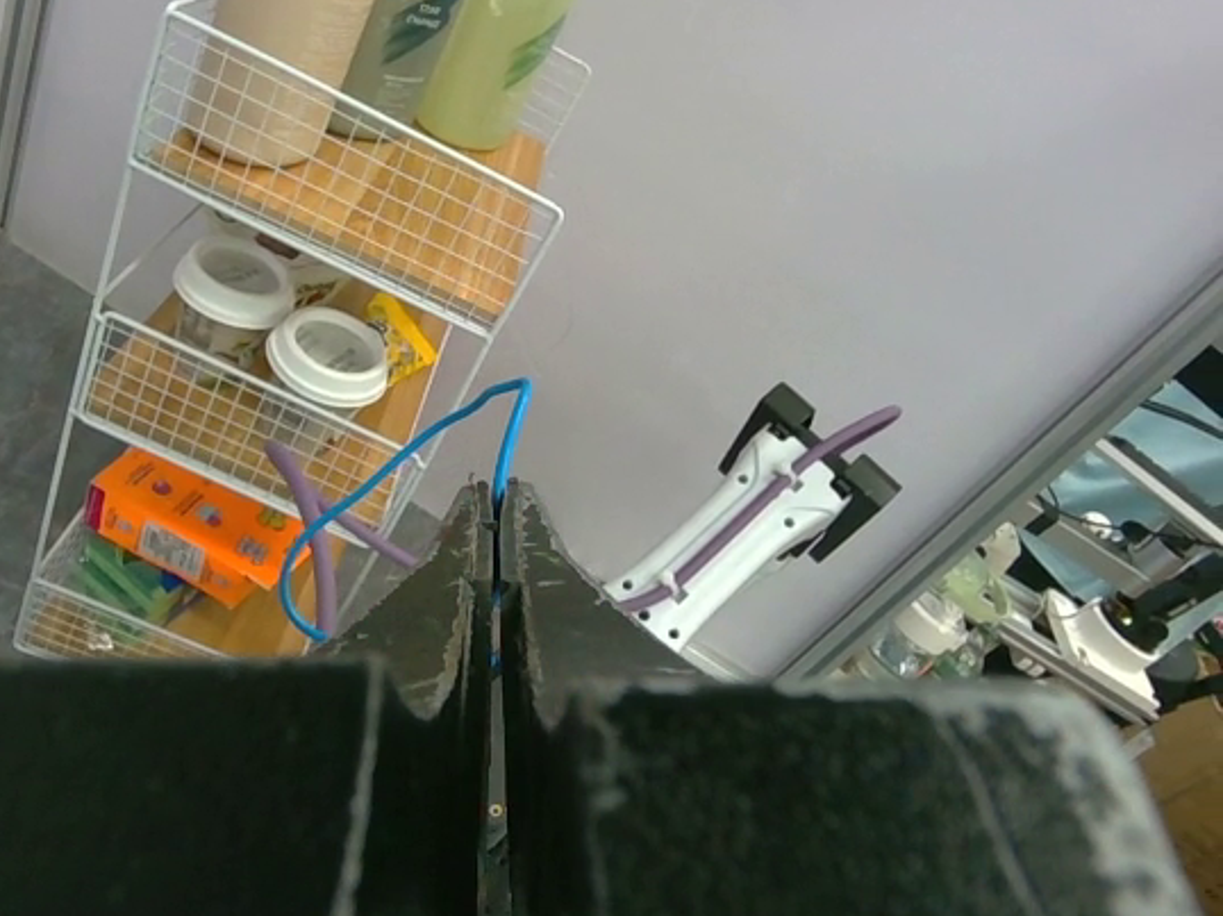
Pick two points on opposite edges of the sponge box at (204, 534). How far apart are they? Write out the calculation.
True size ≈ 14.5 cm
Edge pixels: (95, 480), (278, 571)
Size in pixels = √((278 - 95)² + (571 - 480)²) = 204 px
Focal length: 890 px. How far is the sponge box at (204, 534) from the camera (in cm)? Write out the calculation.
Depth = focal length × true size / size in pixels = 890 × 14.5 / 204 = 63.3 cm
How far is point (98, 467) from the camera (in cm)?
78.3
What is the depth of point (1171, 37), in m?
0.610
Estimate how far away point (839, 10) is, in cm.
66.2
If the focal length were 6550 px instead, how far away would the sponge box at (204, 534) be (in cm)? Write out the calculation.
Depth = focal length × true size / size in pixels = 6550 × 14.5 / 204 = 465.6 cm
